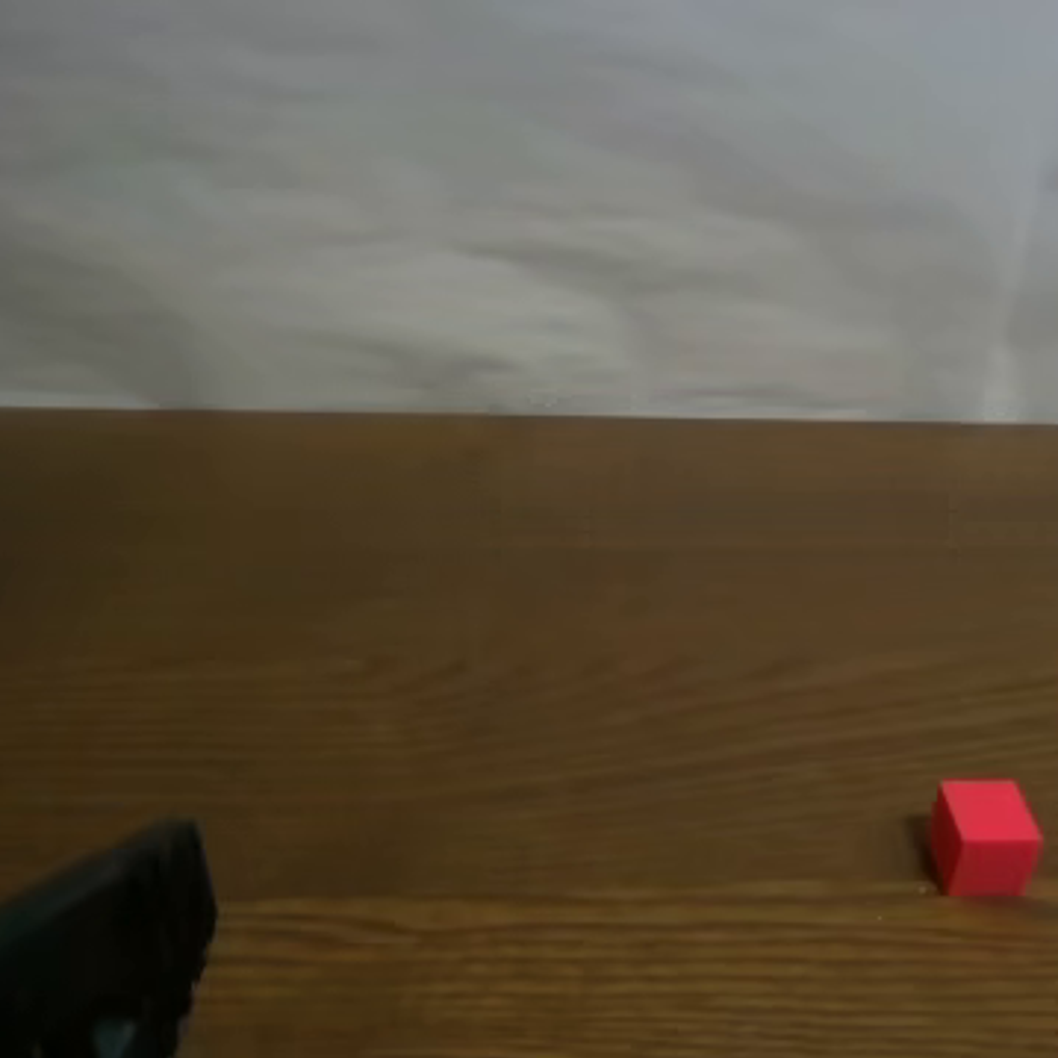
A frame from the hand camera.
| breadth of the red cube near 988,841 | 3.4 cm |
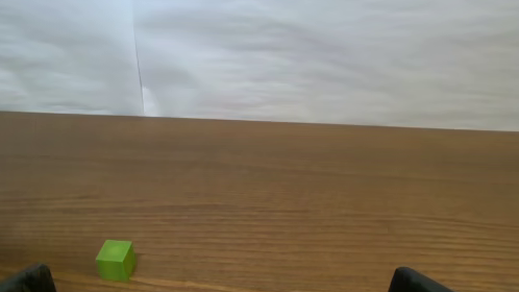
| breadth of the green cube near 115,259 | 3.5 cm |
